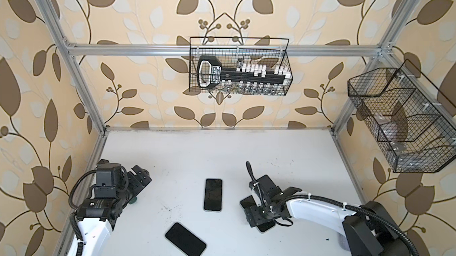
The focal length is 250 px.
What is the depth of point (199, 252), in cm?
84.8
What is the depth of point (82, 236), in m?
0.491
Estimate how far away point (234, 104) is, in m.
1.148
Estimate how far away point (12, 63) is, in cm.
69.8
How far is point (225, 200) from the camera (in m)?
0.978
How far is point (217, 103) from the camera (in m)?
1.150
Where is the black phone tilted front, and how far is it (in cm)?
(188, 242), 86.9 cm
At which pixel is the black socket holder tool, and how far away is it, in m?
(248, 78), 0.846 m
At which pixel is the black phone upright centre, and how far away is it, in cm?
(213, 193), 98.7 cm
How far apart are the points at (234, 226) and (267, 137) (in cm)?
49.9
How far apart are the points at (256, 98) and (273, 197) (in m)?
0.576
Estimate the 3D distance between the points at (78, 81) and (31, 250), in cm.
66.1
